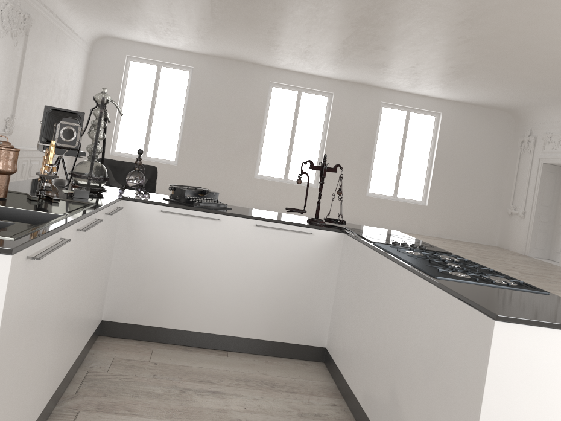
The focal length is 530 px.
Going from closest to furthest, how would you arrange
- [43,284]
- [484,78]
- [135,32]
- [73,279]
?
[43,284]
[73,279]
[484,78]
[135,32]

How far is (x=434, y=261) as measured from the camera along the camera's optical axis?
2647mm

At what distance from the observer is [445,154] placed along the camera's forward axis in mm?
14880

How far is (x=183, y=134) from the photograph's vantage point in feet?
45.5

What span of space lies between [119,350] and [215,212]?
100 centimetres

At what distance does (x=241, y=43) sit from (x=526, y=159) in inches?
329

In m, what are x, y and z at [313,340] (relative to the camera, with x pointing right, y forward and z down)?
(0.22, 3.61, 0.85)

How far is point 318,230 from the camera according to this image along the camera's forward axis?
354 centimetres

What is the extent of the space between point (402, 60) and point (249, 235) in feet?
28.0

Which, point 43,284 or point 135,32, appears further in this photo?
point 135,32

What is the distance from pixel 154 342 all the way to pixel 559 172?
13158 millimetres

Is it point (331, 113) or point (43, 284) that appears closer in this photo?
point (43, 284)

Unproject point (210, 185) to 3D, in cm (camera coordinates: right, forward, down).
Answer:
(-186, 1410, -67)

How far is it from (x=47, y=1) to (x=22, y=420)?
31.0ft

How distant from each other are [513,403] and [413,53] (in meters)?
9.33

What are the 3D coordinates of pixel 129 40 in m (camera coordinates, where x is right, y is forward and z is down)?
(-3.87, 13.34, -4.37)

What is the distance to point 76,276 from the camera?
241 centimetres

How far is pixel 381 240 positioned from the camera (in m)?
3.24

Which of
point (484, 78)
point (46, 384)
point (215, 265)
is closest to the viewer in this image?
point (46, 384)

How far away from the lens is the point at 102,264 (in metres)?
3.05

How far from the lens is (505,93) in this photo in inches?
492

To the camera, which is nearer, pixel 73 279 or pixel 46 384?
pixel 46 384

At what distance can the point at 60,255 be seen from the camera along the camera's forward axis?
2.04 m
